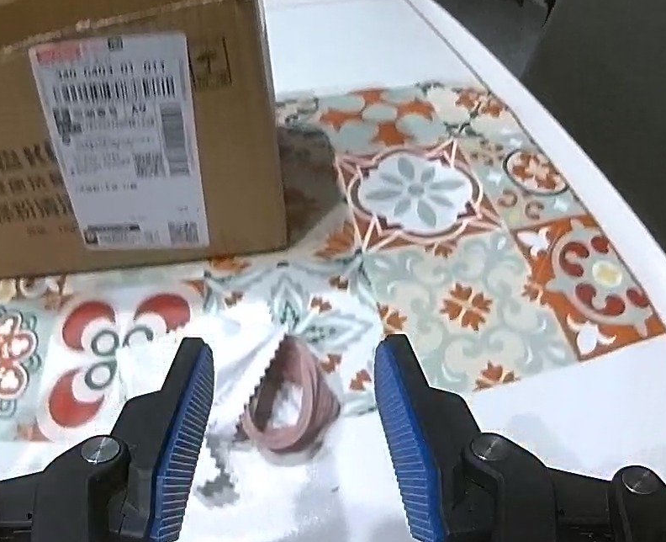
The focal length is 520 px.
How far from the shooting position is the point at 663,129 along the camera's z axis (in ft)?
1.100

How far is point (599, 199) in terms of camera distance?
31.1 cm

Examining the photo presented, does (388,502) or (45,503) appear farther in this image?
(388,502)

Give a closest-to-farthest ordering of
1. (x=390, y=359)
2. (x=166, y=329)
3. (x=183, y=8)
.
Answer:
(x=390, y=359), (x=183, y=8), (x=166, y=329)

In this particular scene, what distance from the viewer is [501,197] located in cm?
32.2

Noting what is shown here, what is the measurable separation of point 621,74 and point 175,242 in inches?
15.19

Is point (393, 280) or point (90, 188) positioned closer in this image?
point (90, 188)

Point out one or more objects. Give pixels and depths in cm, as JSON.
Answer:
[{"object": "table", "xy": [578, 157], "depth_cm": 33.8}]

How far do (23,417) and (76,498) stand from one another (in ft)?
0.672

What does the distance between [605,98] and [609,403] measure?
0.298 meters

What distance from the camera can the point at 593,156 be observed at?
408mm

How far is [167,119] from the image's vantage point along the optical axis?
0.222 meters

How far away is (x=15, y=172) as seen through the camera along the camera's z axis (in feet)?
0.754

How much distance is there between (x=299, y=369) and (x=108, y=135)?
14.1 cm

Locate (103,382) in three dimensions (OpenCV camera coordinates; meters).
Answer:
(-0.115, 0.059, 0.242)

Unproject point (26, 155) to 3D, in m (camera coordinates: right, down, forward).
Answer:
(-0.154, -0.055, 0.224)

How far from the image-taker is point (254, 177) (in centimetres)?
25.5

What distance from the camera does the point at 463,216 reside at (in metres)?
0.312
